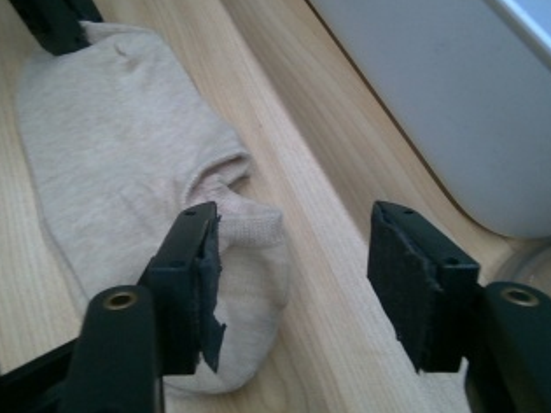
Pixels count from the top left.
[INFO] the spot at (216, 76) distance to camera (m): 0.191
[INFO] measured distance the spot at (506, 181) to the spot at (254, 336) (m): 0.107
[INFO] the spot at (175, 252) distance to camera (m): 0.075
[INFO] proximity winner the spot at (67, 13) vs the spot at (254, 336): spot at (254, 336)
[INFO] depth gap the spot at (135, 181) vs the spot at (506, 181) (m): 0.028
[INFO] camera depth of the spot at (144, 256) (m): 0.151
